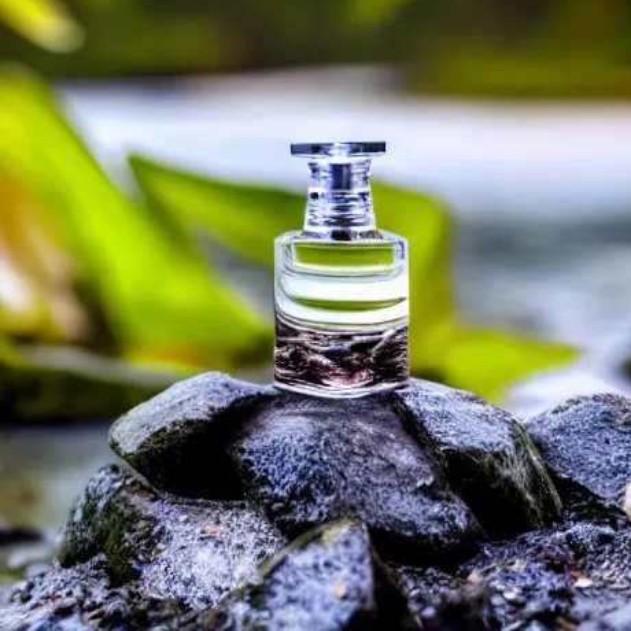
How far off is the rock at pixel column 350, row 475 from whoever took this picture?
Roughly 48.2 centimeters.
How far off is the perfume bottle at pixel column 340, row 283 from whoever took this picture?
Roughly 51.9 centimeters.
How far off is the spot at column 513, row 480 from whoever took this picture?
Roughly 49.3 centimeters.
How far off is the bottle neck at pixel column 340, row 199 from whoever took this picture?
Roughly 52.0 centimeters.
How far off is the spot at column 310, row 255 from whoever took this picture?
Roughly 52.5 centimeters.
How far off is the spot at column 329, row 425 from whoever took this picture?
Roughly 50.2 centimeters.
